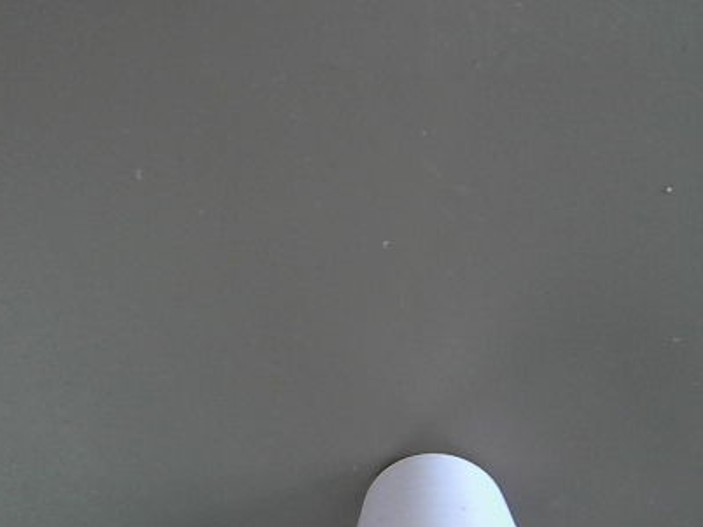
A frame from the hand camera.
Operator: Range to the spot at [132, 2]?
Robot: I'd estimate 27.4 centimetres.
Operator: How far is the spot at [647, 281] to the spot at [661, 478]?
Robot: About 8.6 centimetres apart.
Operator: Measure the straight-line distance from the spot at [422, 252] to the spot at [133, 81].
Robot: About 12.2 centimetres apart.
